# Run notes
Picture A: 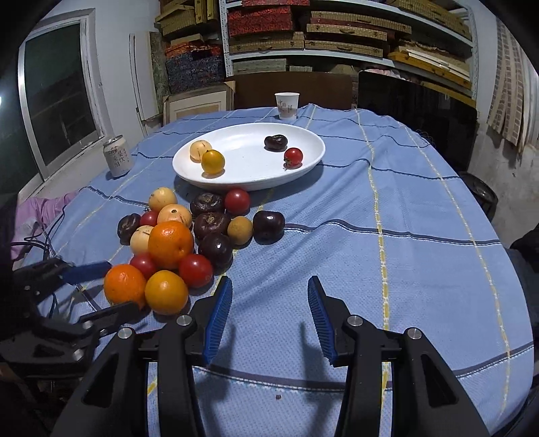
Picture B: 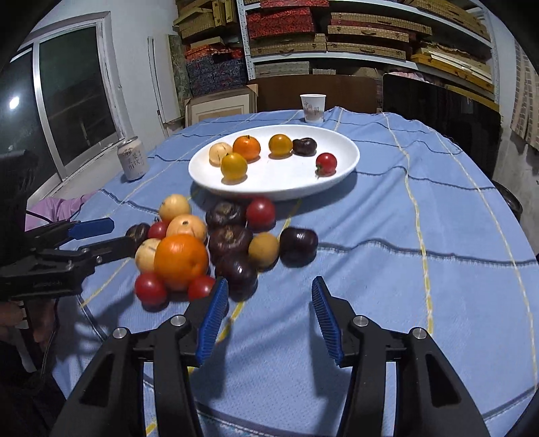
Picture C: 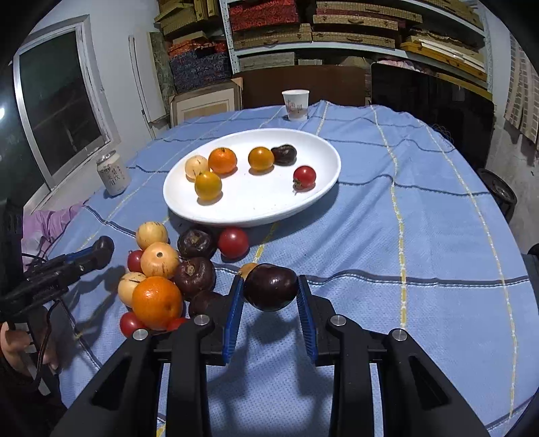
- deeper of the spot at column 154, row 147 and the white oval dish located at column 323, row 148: the spot at column 154, row 147
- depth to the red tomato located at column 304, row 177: 25.1 centimetres
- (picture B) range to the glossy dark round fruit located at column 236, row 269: 14.8 centimetres
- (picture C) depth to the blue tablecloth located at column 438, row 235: 18.8 centimetres
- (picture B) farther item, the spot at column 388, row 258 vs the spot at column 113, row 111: the spot at column 113, row 111
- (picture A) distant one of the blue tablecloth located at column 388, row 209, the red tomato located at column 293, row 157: the red tomato
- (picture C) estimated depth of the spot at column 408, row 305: 14.5 centimetres
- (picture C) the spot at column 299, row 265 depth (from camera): 19.2 centimetres
